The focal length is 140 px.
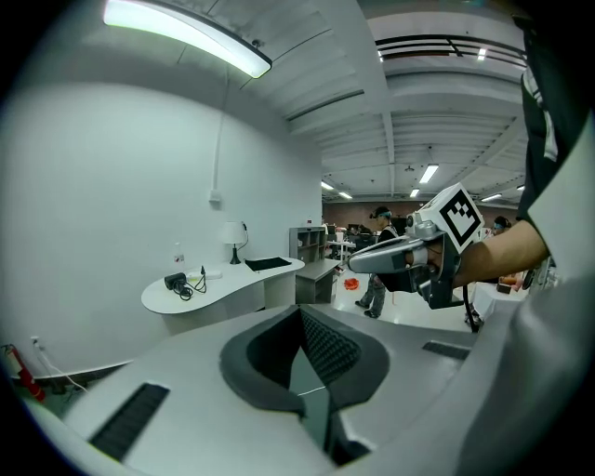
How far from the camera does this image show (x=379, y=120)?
145.3 centimetres

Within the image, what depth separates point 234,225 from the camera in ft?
3.513

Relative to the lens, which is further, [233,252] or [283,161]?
[283,161]

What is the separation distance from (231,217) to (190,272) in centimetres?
60.4

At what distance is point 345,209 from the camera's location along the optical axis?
510.3 cm

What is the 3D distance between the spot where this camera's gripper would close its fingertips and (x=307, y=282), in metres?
1.744

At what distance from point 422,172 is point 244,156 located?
157.34 inches

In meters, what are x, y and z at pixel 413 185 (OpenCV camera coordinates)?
(3.829, -1.741, 3.721)

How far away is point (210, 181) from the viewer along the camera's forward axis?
40.04 inches

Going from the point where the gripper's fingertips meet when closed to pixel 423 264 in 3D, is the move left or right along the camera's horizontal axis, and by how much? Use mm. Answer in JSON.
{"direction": "right", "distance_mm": 157}

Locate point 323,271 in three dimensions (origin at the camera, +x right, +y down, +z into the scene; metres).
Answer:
(0.362, 0.481, 1.970)

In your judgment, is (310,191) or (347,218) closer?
(310,191)

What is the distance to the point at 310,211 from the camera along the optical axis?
227.8 cm

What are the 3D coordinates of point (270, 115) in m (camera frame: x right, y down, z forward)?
(-0.347, -1.525, 1.403)

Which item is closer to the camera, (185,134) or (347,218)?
(185,134)

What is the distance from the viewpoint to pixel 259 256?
1.500 metres

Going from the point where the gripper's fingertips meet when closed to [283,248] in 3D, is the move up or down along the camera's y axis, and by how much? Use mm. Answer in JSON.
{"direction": "down", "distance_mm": 89}

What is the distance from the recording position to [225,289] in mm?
704

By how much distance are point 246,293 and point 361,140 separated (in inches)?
115.52

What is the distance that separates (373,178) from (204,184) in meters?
4.323

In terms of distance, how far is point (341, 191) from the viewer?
4.580 metres

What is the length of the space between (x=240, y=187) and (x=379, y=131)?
223.5 cm

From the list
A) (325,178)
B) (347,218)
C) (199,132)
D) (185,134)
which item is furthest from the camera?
(347,218)

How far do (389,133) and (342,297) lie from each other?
9.082 ft

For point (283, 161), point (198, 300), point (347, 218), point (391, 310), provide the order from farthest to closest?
point (347, 218), point (391, 310), point (283, 161), point (198, 300)

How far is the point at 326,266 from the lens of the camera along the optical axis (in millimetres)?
2167

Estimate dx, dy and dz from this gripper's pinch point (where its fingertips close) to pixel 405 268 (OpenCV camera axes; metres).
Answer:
(0.129, -0.015, 0.040)
